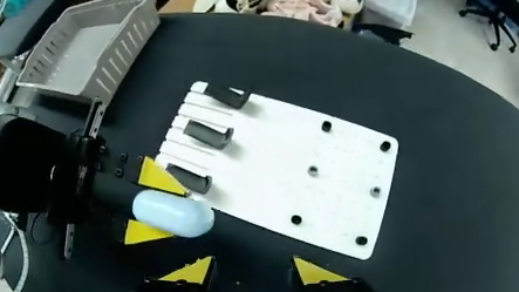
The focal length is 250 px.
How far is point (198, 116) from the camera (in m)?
0.327
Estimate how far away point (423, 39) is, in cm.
120.8
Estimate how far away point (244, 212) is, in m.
0.285
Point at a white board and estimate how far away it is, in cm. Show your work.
Position in the image: (265, 185)
Opposite edges: (258, 225), (297, 107)
Size in pixels = sqrt((297 - 258)^2 + (225 - 107)^2) = 124 px
Actual size: about 15.6 cm
Distance from the camera = focal length * actual size / size in pixels = 250 * 15.6 / 124 = 31.5 cm
